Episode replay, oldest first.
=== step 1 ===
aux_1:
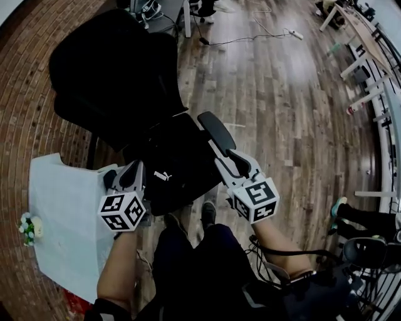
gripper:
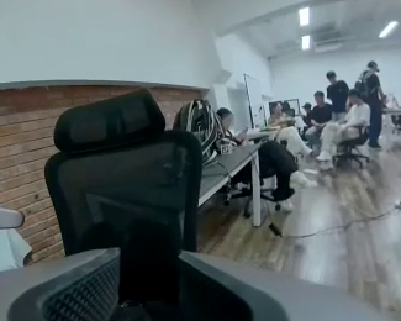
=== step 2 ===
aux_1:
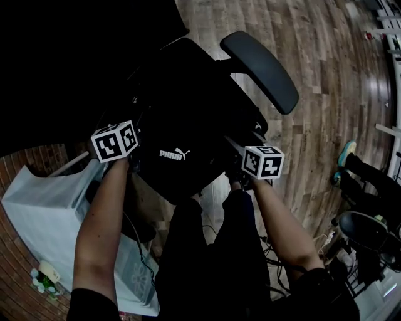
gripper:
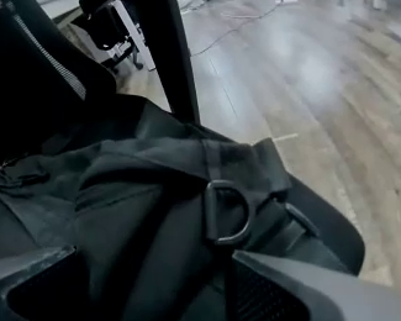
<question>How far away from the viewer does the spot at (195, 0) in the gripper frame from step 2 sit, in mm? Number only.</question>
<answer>2396</answer>
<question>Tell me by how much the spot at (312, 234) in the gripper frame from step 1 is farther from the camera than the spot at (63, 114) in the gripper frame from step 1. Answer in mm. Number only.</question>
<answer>1021</answer>
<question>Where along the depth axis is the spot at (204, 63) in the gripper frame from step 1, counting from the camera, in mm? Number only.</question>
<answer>2229</answer>
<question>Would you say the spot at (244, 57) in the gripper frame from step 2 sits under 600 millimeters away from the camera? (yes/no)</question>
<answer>no</answer>
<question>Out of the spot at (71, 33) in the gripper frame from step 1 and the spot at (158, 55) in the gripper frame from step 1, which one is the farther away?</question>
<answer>spot at (158, 55) in the gripper frame from step 1</answer>
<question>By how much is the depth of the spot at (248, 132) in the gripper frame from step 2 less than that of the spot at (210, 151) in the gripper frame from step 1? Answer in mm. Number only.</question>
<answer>282</answer>
